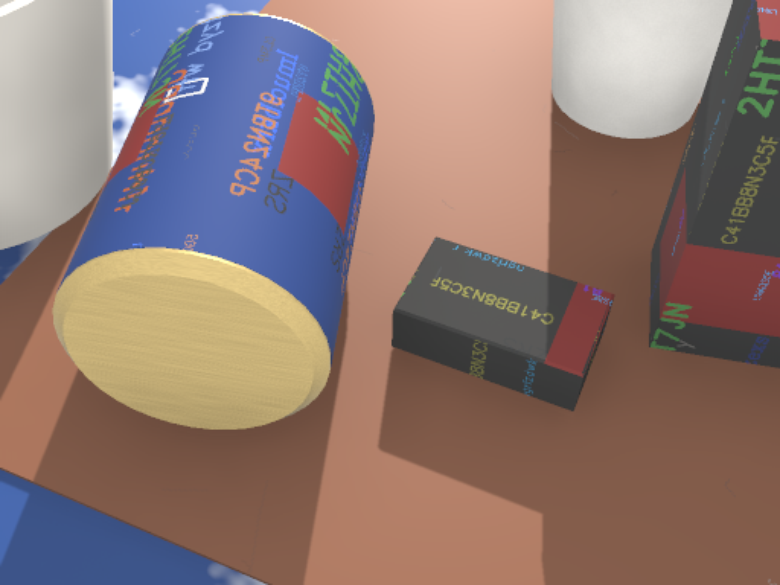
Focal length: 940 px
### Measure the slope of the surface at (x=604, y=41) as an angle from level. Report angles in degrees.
83°.

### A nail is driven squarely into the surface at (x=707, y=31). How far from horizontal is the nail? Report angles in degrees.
7°.

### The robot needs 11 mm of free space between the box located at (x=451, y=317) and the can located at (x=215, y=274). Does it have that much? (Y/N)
Y.

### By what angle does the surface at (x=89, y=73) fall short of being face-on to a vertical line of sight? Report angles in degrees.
79°.

